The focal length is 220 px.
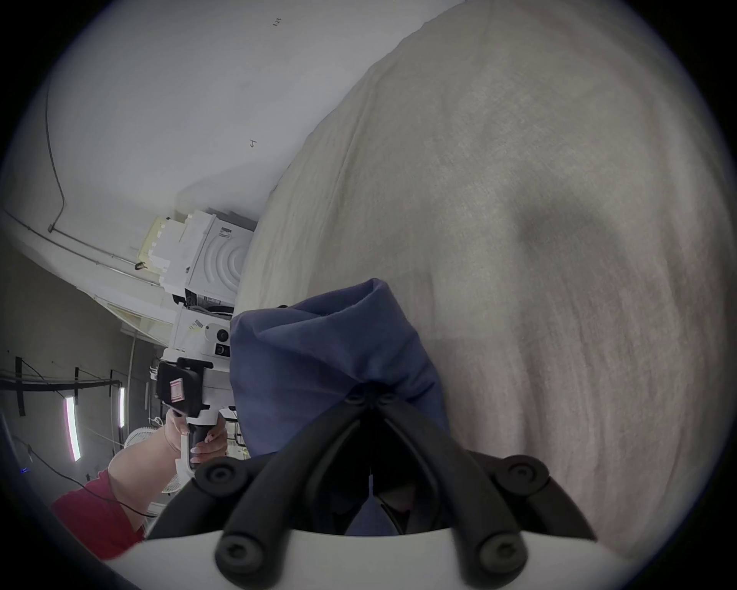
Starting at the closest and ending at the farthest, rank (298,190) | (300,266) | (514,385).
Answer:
(514,385), (300,266), (298,190)

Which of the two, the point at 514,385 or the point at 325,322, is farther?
the point at 325,322

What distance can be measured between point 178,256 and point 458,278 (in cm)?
155.8

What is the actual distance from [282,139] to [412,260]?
46.74 inches

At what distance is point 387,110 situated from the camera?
0.205 m

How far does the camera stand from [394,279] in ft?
0.441

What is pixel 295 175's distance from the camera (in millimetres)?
593

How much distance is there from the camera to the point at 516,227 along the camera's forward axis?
0.081 metres

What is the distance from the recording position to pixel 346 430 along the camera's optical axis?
0.071m

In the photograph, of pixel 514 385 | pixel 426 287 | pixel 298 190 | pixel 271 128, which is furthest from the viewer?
pixel 271 128

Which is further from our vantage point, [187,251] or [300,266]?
[187,251]

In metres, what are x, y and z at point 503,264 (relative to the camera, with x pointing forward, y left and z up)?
(0.084, -0.060, 0.013)

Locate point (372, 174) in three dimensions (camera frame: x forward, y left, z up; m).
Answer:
(0.187, -0.004, 0.114)

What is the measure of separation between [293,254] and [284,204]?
323mm

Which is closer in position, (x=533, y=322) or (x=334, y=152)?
(x=533, y=322)

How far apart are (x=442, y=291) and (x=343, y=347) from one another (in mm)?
56

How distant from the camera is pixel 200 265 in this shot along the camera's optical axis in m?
1.068

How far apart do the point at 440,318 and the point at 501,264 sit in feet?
0.129

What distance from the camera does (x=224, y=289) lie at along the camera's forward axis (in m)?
1.147

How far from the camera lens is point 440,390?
3.65 inches

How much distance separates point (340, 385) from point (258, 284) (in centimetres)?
48.2

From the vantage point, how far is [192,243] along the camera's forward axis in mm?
1100

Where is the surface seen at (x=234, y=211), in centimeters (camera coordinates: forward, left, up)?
(134.7, 99.6, 62.2)
